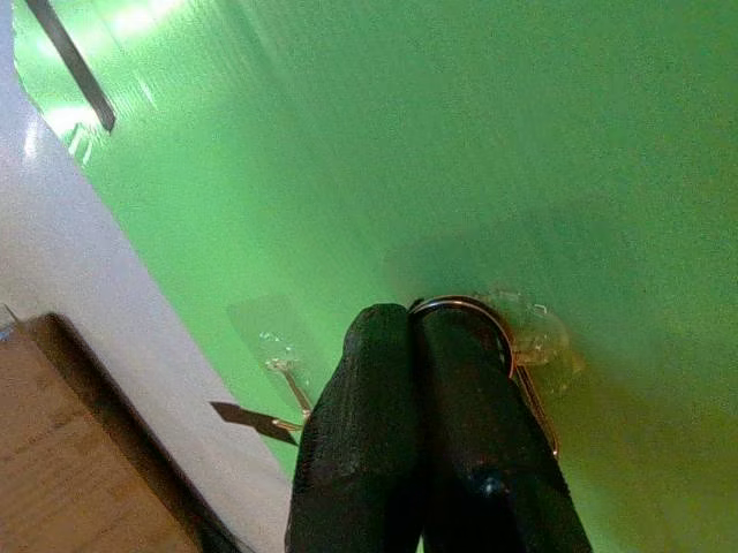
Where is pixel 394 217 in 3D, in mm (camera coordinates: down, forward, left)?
(-11, 93, -6)

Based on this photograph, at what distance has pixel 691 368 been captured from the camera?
0.074 metres

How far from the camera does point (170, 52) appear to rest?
0.369 feet

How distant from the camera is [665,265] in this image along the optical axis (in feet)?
0.220

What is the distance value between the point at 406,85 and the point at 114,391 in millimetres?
670

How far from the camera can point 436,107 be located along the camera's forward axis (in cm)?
7.4

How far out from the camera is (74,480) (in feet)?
1.829

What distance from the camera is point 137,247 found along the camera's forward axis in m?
0.214

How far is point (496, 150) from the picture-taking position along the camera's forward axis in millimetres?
72

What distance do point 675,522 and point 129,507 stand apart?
648 millimetres

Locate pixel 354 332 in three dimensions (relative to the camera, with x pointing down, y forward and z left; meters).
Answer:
(0.012, 0.091, 0.002)

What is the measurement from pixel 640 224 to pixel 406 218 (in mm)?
41

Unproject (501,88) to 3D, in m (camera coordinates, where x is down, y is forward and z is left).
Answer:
(-0.026, 0.066, -0.019)

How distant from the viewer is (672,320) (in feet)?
0.234

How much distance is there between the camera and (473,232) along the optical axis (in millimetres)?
84

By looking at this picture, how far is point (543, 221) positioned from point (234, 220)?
0.299 feet

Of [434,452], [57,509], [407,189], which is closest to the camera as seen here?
[434,452]

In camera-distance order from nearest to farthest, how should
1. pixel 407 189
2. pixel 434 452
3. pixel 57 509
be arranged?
pixel 434 452 → pixel 407 189 → pixel 57 509

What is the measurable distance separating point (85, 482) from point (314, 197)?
622 mm

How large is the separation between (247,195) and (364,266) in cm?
4.0

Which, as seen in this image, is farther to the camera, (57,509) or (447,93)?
(57,509)

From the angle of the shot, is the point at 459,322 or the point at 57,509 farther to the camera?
the point at 57,509

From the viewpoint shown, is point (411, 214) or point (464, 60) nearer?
point (464, 60)
